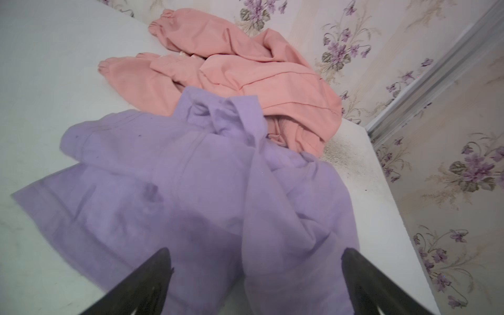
Query: Is the lilac garment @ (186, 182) on the gripper's right or left side?
Result: Left, I think.
Query: Would the hand remain short of the lilac garment following a 10 cm forward move along its axis?
Result: no
Query: fingertips to the cloth @ (258, 66), forward component along the tool axis only?
Result: Close to 30.0 cm.
Query: How much should the hand move up or down, in its own frame, to line up with the lilac garment?
Result: Shift 0.1 cm up to line up.
Query: In the wrist camera, up or down from the end effector centerline, how far is the cloth @ (258, 66)?
Result: Around 7.8 cm up, I think.
